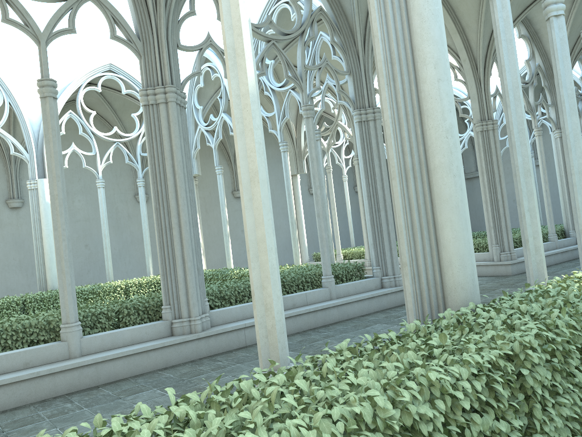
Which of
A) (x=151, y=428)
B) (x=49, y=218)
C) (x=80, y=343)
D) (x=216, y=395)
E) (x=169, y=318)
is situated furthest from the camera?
(x=49, y=218)

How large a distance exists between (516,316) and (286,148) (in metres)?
10.1

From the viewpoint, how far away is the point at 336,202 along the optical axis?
27236 millimetres

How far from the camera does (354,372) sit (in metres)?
2.74

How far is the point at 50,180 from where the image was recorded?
263 inches

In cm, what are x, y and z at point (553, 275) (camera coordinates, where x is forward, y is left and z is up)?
(1196, -624, -134)

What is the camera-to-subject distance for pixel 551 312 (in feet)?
10.2

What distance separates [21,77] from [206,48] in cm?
1032

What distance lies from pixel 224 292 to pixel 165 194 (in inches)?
78.7

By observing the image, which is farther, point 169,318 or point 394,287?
point 394,287

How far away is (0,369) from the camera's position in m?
6.05

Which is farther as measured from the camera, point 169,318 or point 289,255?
point 289,255

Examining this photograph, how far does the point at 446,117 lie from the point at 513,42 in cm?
197

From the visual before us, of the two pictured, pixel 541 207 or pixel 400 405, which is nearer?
pixel 400 405

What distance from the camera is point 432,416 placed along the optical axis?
6.88ft

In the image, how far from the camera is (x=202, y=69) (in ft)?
51.8

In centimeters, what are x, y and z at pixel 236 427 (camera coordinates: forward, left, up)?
(201, 22, -83)

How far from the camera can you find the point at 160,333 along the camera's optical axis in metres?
7.31

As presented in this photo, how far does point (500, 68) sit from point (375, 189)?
5.28 meters

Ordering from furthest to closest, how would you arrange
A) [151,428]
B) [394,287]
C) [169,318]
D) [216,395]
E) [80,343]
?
[394,287]
[169,318]
[80,343]
[216,395]
[151,428]

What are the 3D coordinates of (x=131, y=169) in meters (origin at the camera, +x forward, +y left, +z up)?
(20.41, 6.48, 1.97)

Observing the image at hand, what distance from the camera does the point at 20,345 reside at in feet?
21.5

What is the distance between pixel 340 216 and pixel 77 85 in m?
15.6
